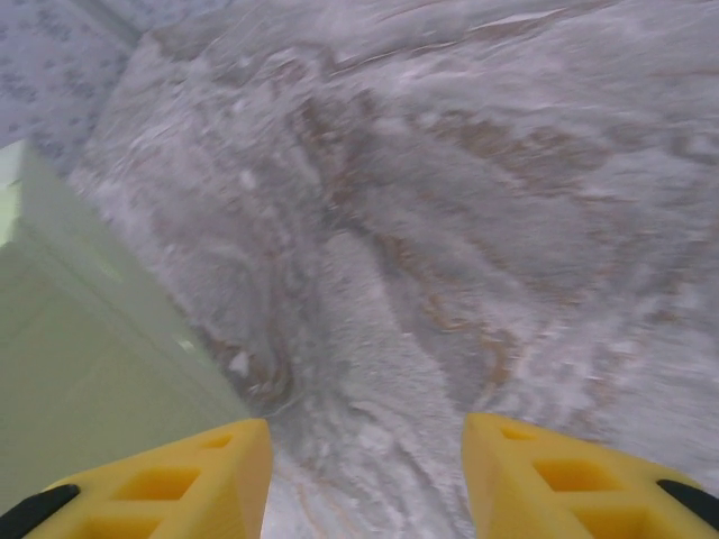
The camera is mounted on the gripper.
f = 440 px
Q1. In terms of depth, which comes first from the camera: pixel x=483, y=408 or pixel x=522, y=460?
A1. Pixel x=522, y=460.

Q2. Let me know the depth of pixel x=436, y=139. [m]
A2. 0.315m.

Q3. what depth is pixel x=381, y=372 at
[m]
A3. 0.274m.

